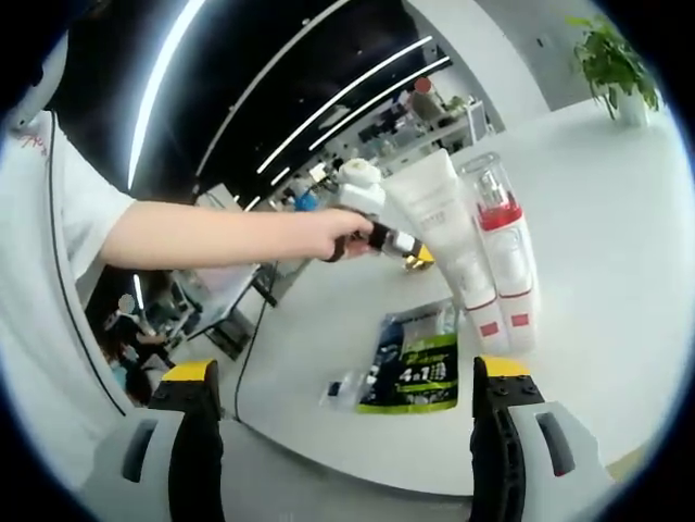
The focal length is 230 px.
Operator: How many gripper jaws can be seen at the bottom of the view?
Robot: Two
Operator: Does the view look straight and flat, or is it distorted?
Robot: Distorted, with a curved fisheye look
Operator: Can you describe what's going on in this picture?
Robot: A person in a white top reaches an arm over a white table in an office-like room, holding a dark object. On the table are white cosmetic-style containers, a dark and lime-green packet and a leafy plant in a white pot. Two gripper jaws with yellow tips show at the bottom, and desks can be seen in the background.
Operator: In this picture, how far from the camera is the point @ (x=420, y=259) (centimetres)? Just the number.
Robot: 35.2
